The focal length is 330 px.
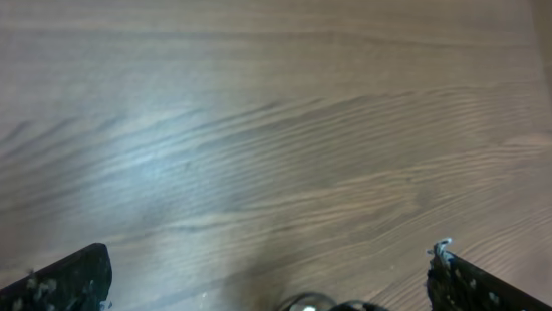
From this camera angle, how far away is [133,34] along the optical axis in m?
0.349

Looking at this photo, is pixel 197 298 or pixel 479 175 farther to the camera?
pixel 479 175

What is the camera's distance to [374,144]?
1.633 ft

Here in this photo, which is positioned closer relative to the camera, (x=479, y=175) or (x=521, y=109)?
(x=479, y=175)

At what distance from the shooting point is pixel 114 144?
1.080ft

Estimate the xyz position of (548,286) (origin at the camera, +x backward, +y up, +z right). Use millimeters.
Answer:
(-688, -275, 573)

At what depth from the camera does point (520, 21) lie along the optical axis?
0.760 metres

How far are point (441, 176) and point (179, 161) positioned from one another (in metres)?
0.442

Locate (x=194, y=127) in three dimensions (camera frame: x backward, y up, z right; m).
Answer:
(-0.370, 0.031, -0.093)

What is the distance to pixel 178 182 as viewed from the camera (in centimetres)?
35.5

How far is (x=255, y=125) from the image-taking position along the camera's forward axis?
1.332 ft

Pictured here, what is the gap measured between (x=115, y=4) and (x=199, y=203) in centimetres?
23.3

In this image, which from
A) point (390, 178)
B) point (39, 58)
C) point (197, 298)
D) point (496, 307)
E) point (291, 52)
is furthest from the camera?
point (390, 178)

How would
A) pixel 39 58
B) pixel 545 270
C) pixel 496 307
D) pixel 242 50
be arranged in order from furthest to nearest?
pixel 545 270
pixel 242 50
pixel 39 58
pixel 496 307

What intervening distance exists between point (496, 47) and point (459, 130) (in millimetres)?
252

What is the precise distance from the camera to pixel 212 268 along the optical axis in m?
0.363

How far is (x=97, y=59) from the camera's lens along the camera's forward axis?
0.330 m

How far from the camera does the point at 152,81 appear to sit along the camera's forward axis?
353 mm

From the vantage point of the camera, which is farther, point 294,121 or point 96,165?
point 294,121

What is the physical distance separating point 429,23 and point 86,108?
0.579 m

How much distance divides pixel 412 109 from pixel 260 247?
0.347 m

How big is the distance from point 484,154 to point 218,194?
537 mm

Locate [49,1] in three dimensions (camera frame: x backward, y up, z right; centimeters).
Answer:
(-31.4, 15.2, -22.3)
